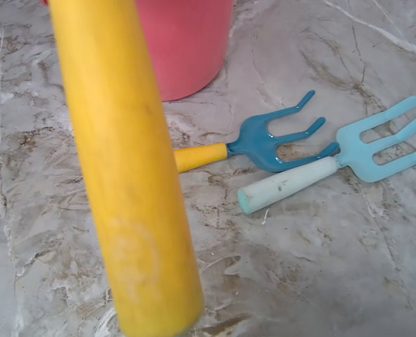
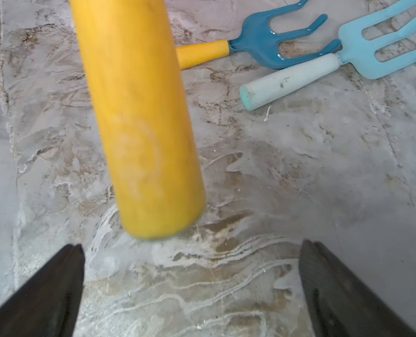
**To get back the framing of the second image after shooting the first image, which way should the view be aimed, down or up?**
Down.

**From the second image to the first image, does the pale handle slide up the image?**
No.

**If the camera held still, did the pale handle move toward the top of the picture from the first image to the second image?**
Yes.

